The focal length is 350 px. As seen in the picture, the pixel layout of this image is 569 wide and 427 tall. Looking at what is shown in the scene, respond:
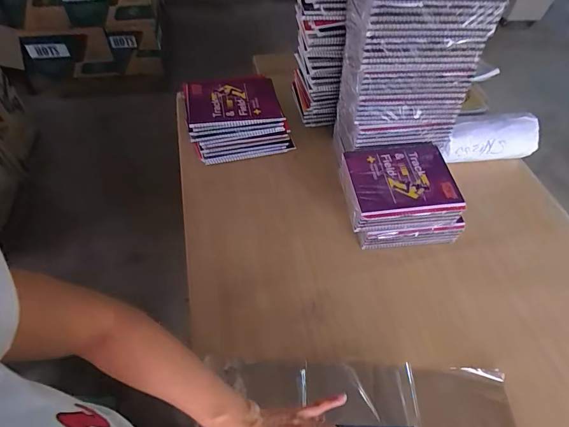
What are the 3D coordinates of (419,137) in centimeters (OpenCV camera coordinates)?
(27.9, -15.7, 73.2)

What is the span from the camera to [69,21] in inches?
81.19

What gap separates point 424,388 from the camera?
1.878 ft

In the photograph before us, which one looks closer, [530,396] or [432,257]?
[530,396]

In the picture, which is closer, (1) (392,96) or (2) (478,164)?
(1) (392,96)

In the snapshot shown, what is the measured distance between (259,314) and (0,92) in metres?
1.736

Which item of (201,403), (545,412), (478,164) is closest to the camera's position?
(201,403)

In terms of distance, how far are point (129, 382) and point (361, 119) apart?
56.9 cm

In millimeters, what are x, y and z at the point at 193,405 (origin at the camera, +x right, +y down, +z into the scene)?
(-105, 220, 407)

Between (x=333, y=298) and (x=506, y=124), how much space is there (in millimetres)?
607

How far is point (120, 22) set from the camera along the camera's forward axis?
2145mm

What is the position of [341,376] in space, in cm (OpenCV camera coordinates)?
(8.6, 24.7, 53.5)

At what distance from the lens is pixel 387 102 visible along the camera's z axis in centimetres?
65.4

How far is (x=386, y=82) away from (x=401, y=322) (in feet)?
1.373

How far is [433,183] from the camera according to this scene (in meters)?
0.687

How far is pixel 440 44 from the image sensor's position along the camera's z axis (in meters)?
0.580

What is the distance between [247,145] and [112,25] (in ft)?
6.420

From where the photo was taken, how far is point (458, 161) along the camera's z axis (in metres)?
0.854

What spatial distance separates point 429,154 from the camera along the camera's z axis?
2.526 feet

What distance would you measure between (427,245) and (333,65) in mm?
456

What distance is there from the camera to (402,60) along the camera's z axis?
592 millimetres

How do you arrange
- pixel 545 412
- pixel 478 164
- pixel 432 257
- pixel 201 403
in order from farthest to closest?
pixel 478 164 → pixel 432 257 → pixel 545 412 → pixel 201 403

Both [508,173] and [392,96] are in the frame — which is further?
[508,173]
